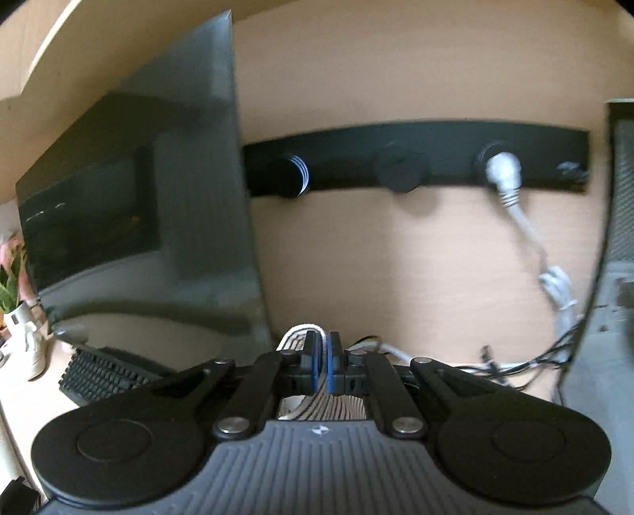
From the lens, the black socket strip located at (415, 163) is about 13 in away.
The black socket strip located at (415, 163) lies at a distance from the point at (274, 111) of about 9 in.
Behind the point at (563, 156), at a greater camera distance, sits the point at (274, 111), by 5 in.
